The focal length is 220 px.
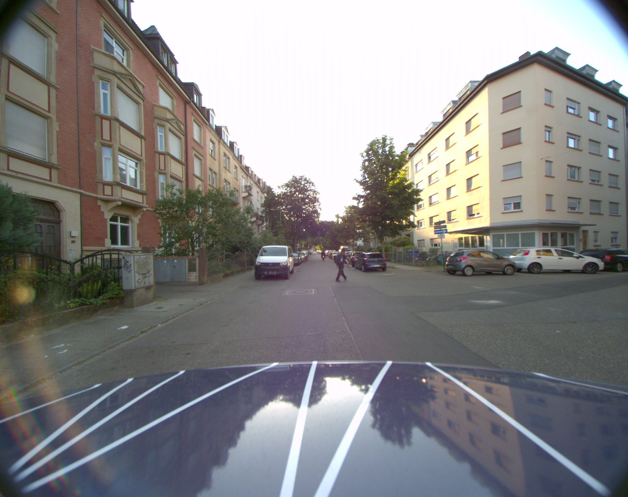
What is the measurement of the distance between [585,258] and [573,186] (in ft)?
39.2

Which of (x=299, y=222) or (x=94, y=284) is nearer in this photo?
(x=94, y=284)

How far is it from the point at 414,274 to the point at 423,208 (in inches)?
815

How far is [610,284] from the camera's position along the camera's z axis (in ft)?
30.6

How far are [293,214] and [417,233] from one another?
19.8 meters

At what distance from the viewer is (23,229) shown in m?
3.99

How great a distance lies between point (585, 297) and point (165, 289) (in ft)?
51.1

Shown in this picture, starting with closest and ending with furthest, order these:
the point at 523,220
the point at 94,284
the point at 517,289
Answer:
1. the point at 94,284
2. the point at 517,289
3. the point at 523,220

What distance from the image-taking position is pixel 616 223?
22.2 meters

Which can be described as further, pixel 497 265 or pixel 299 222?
pixel 299 222

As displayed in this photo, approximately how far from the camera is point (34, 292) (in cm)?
479

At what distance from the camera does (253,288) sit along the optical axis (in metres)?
10.5

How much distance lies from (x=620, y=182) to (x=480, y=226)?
1644 centimetres

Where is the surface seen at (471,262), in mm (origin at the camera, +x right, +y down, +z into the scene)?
(8666, 634, 12213)

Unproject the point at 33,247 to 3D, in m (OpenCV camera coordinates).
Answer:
(-5.31, -0.06, 4.15)

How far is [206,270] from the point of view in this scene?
444 inches

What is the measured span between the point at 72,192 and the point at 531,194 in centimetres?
2961

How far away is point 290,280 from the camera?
513 inches

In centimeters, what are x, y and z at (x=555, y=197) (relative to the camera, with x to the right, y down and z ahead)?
(1999, -446, 1831)

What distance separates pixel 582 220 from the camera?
1988cm

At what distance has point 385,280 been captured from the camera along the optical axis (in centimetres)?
1218

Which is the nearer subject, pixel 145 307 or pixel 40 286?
pixel 40 286

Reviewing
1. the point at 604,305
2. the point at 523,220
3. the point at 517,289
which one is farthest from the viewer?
the point at 523,220
